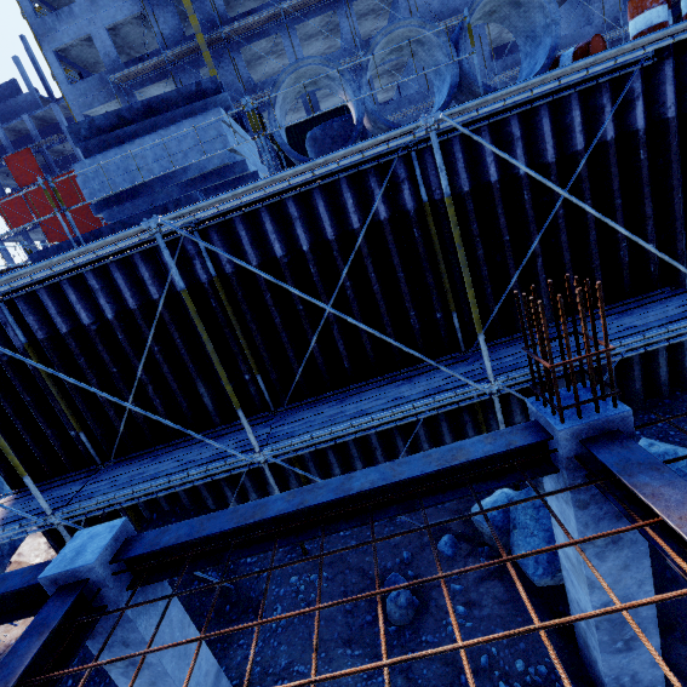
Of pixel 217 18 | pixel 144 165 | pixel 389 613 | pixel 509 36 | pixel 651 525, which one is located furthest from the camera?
pixel 509 36

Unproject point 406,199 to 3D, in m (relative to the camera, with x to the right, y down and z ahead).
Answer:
(1.11, -2.54, 6.87)

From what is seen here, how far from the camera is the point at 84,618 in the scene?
3.36 meters

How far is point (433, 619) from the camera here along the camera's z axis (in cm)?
557

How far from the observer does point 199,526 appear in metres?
3.87

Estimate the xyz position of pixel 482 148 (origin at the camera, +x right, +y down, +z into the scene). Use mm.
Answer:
(2377, -3323, 6661)

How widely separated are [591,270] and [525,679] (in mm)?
6516

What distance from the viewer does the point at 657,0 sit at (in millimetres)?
6807

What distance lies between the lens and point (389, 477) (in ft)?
11.9

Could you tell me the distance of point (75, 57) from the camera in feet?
94.7

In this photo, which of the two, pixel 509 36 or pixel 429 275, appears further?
pixel 509 36

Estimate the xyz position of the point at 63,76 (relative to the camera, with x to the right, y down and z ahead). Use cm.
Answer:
(-1926, -1831, 2686)

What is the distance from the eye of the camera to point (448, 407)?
6272 millimetres

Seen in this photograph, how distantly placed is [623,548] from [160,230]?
6.51 meters

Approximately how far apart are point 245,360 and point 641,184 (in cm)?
790

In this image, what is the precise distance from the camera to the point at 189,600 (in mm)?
7196

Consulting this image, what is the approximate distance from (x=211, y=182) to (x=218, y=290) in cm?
436

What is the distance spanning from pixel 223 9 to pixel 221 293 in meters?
28.7

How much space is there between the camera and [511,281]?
23.7ft

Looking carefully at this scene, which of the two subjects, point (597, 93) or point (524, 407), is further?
point (524, 407)

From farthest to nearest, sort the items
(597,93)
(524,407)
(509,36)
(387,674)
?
(509,36) > (524,407) > (597,93) > (387,674)

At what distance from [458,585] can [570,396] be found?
377 cm

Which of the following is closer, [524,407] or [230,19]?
[524,407]
